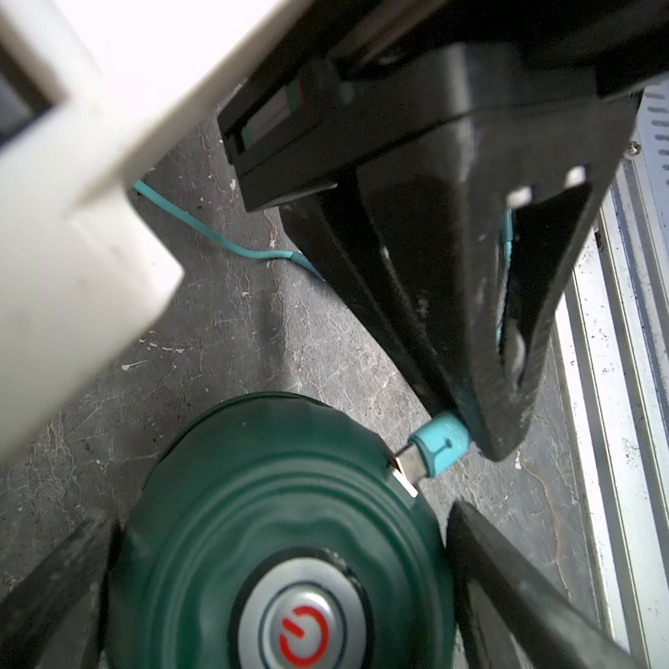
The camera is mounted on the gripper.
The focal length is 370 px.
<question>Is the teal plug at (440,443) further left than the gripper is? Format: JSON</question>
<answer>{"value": false}</answer>
